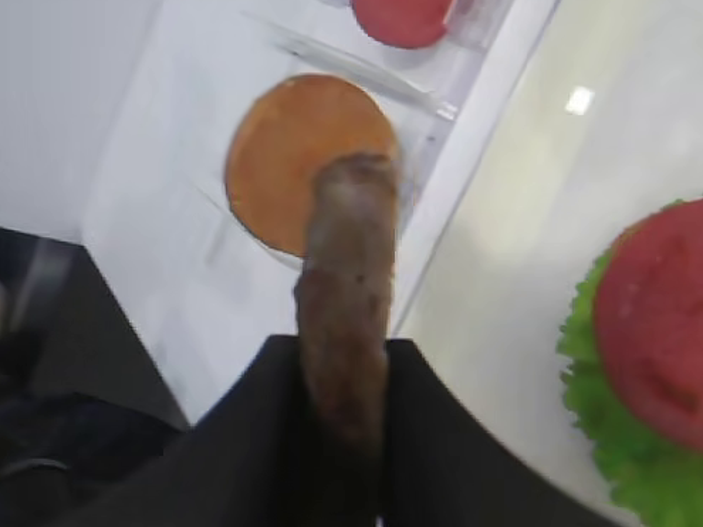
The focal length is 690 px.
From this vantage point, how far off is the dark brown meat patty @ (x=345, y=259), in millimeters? About 105mm.
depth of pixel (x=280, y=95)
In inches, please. About 13.3in.
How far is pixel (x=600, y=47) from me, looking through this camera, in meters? About 0.303m.
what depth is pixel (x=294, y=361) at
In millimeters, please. About 106mm.
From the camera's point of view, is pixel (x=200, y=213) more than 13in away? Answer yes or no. Yes.
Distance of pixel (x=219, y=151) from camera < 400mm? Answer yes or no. No.
